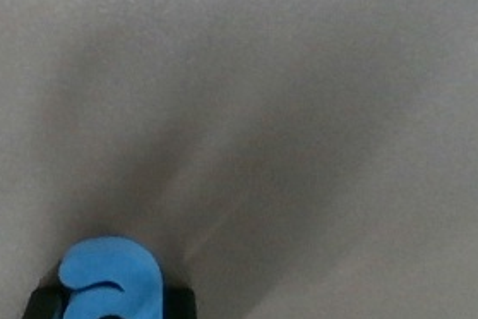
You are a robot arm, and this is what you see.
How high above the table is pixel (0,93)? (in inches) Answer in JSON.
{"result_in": 0.0}

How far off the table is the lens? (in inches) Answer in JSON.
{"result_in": 5.9}

